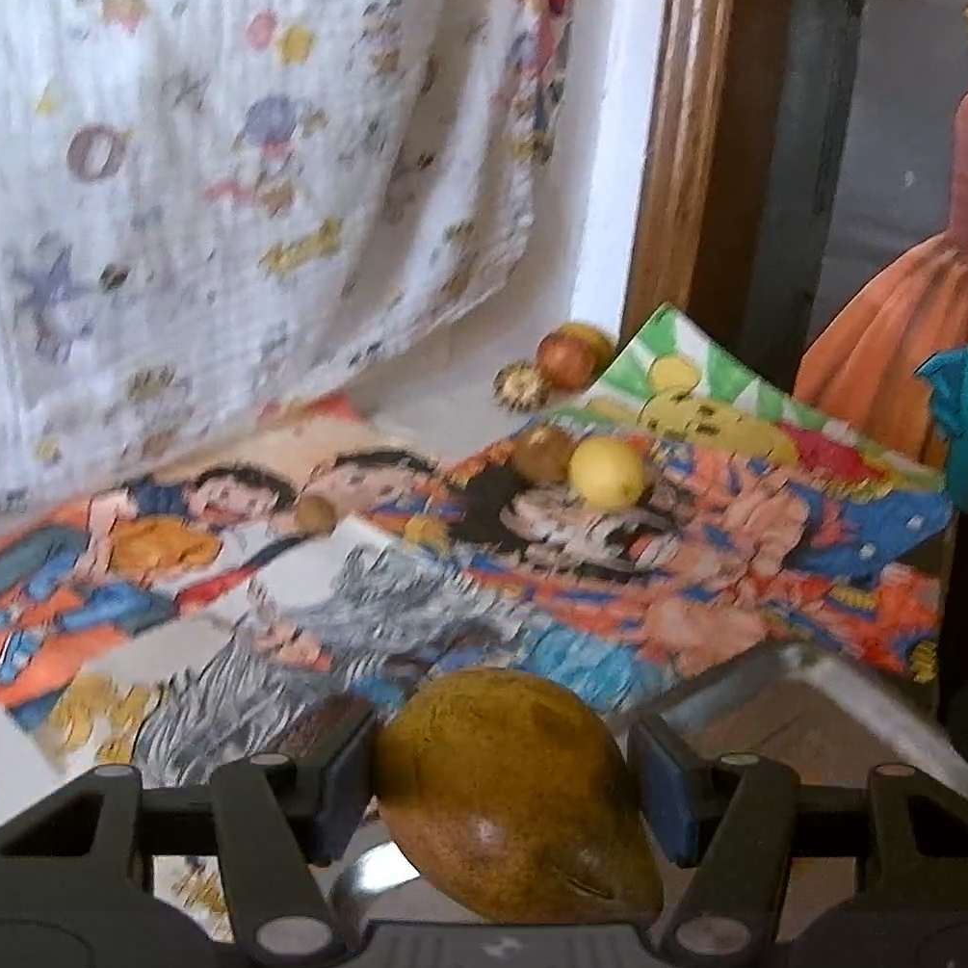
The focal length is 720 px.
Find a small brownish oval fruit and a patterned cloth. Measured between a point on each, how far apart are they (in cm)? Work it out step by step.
Small brownish oval fruit: at (506, 793), depth ≈ 12.0 cm
Patterned cloth: at (83, 175), depth ≈ 30.1 cm
Gap across the image ≈ 34.1 cm
Depth gap = 30.1 − 12.0 = 18.1 cm
Total distance = √(gap across the image² + depth gap²) = √(34.1² + 18.1²) = 38.6 cm
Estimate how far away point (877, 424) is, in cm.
85.6
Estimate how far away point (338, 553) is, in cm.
41.8
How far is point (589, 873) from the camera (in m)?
0.114
